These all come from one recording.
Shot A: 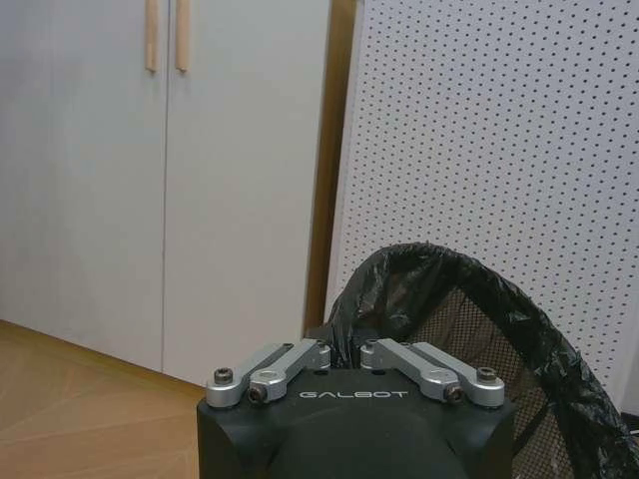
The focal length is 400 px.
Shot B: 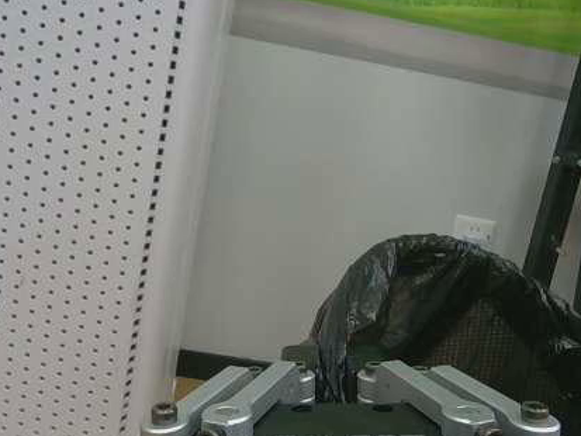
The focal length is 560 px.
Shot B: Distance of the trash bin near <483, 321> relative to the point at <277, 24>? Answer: Approx. 82.4 centimetres
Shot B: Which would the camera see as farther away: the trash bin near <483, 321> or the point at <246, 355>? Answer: The point at <246, 355>
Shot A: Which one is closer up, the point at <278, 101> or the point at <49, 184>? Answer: The point at <278, 101>
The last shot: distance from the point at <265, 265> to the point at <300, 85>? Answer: Approx. 35.1 centimetres
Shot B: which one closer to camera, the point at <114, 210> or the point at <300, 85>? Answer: The point at <114, 210>
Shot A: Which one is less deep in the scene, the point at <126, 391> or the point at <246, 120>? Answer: The point at <246, 120>
